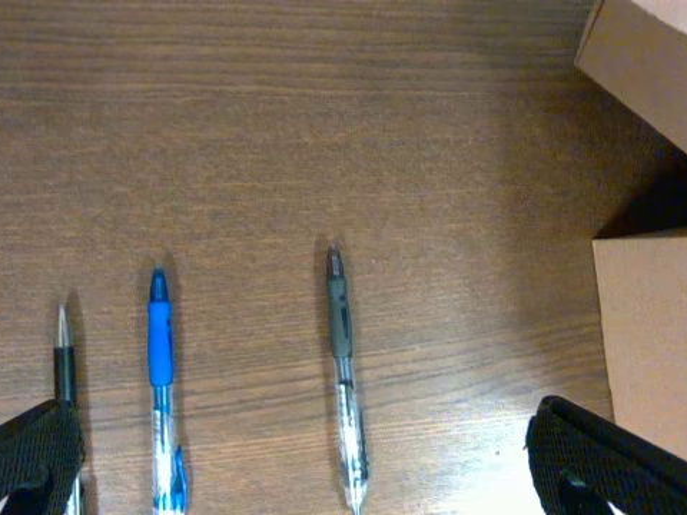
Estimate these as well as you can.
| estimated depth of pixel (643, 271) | 23 cm |
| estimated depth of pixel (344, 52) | 25 cm |
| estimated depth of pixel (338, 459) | 25 cm |
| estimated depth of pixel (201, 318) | 23 cm |
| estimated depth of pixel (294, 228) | 24 cm |
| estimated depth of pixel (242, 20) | 24 cm |
